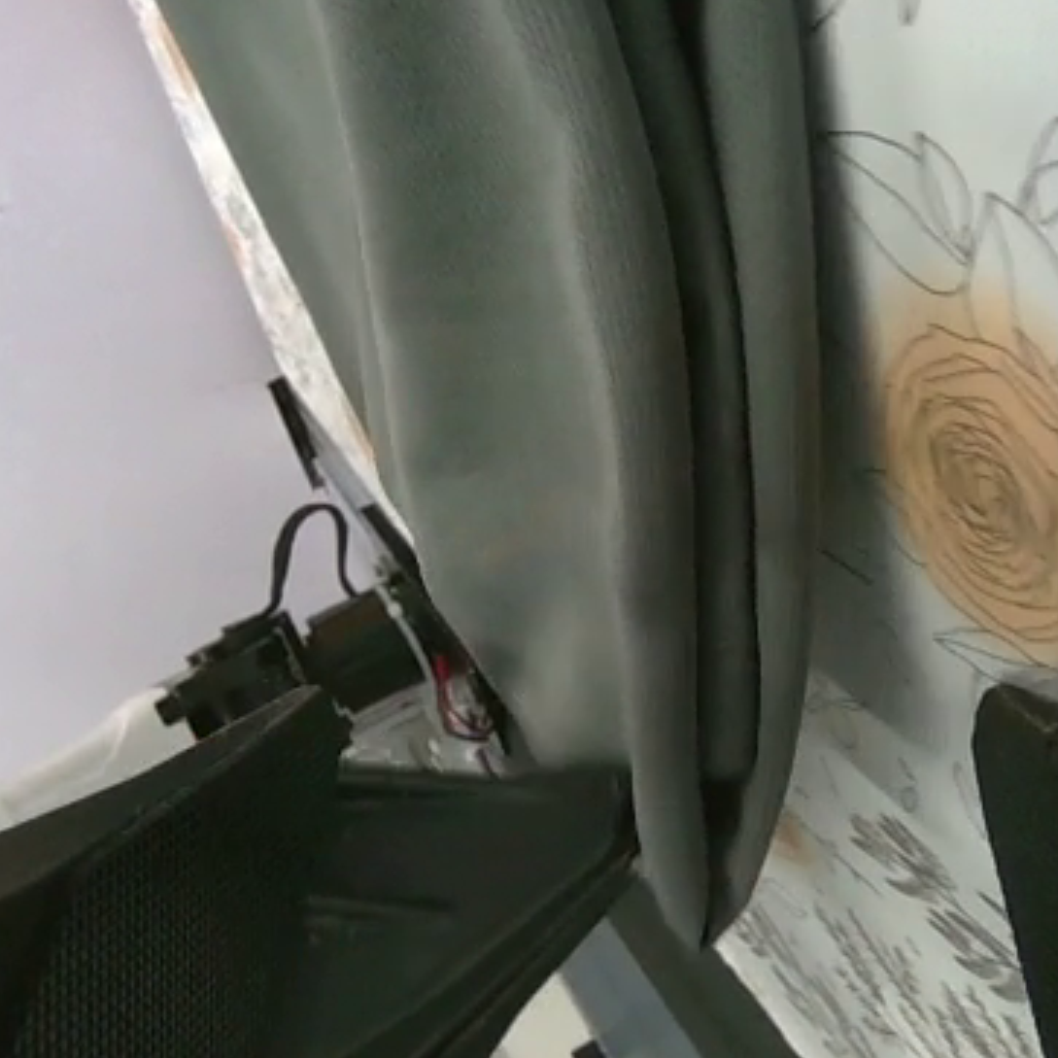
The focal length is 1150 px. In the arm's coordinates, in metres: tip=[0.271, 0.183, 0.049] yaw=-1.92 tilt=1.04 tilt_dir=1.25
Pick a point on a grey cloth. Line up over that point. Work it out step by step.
Grey cloth: pixel (499, 77)
Where the gripper would land: (783, 646)
Error right in the picture ≈ -0.047 m
Error up in the picture ≈ 0.063 m
Picture right, in the arm's axes = (cos(yaw), sin(yaw)) = (cos(-1.92), sin(-1.92)) = (-0.342, -0.940)
Picture up, in the arm's axes = (-sin(yaw), cos(yaw)) = (0.940, -0.342)
Move = error right * picture right + error up * picture up = -0.047 * (-0.342, -0.940) + 0.063 * (0.940, -0.342) = (0.075, 0.023) m
Goal = tip + move = (0.271, 0.183) + (0.075, 0.023) = (0.346, 0.206) m
Length of the move = sqrt(0.075^2 + 0.023^2) = 0.078 m
Lined up already (within 0.02 m)? 0.078 >= 0.02, so no
